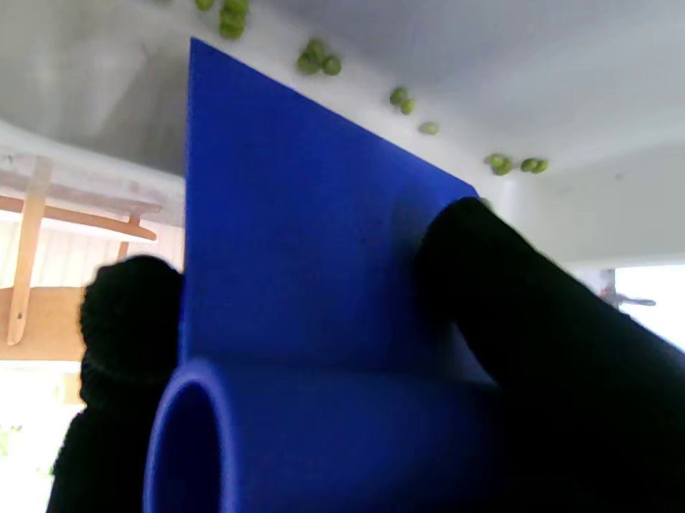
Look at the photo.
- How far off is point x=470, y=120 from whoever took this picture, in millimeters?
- 137 mm
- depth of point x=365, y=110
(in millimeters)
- 124 mm
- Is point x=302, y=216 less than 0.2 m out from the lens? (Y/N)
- Y
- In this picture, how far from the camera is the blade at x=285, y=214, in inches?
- 2.9 in
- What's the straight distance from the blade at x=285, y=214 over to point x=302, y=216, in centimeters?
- 0.4 cm
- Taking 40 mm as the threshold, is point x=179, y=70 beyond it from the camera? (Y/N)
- Y
